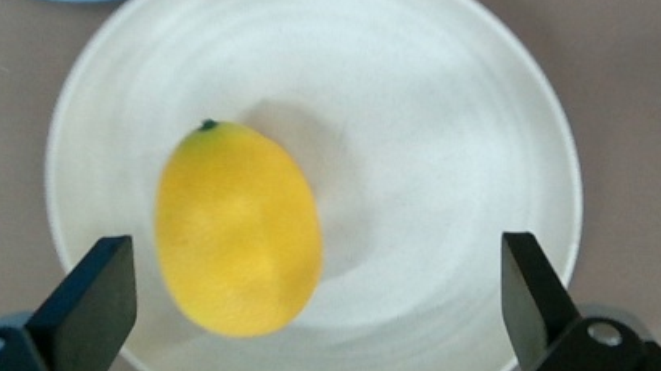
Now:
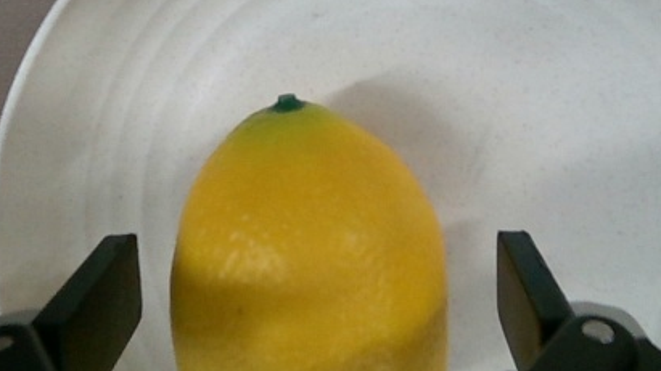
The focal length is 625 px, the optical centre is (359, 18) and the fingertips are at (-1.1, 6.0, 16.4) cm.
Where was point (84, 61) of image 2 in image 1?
[93, 106]
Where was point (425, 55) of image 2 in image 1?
[301, 79]
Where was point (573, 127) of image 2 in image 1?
[400, 115]
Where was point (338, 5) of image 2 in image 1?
[244, 54]
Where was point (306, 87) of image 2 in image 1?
[232, 105]
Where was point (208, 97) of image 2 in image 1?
[173, 116]
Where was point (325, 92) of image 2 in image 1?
[243, 107]
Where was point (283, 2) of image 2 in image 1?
[210, 56]
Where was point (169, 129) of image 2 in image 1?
[152, 138]
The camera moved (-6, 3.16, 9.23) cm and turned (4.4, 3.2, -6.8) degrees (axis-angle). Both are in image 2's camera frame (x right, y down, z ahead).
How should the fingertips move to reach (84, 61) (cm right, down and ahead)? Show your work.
Same point in image 1: (93, 106)
Lens distortion: small
Without the rotation = (93, 106) rotated by (-4.4, -3.2, 6.8) degrees = (35, 123)
Disparity in y = 123 - 61 = 62 px
Pixels from centre = 123 - 18 = 105 px
Depth = (focal length * move down - pixels from centre * move ahead) / disparity = (625 * 3.16 - 105 * 9.23) / 62 = (1975 - 969.15) / 62 = 1005.85 / 62 = 16.2 cm
Right of the camera = (x - centre x) * depth / focal length = (84 - 359) * 16.2 / 625 = -7.1 cm
Down from the camera = (y - centre y) * depth / focal length = (61 - 18) * 16.2 / 625 = 1.1 cm
Offset = (right, down, depth) - fingertips = (-7.1, 1.1, 16.2) - (-1.1, 6.0, 16.4) = (-6.0, -4.9, -0.2) cm
Would closing now pinch that exact spot? no
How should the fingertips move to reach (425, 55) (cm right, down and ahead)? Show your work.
Same point in image 1: (301, 79)
Lens distortion: small
Without the rotation = (301, 79) rotated by (-4.4, -3.2, 6.8) degrees = (255, 119)
Disparity in x = 255 - 425 = -170 px
Pixels from centre = 255 - 359 = -104 px
Depth = (focal length * move right - pixels from centre * move ahead) / disparity = (625 * (-6) - (-104) * 9.23) / (-170) = (-3750 - (-959.92)) / (-170) = -2790.08 / (-170) = 16.4 cm
Right of the camera = (x - centre x) * depth / focal length = (425 - 359) * 16.4 / 625 = 1.7 cm
Down from the camera = (y - centre y) * depth / focal length = (55 - 18) * 16.4 / 625 = 1.0 cm
Offset = (right, down, depth) - fingertips = (1.7, 1.0, 16.4) - (-1.1, 6.0, 16.4) = (2.8, -5.0, 0.0) cm
Would closing now pinch that exact spot? no
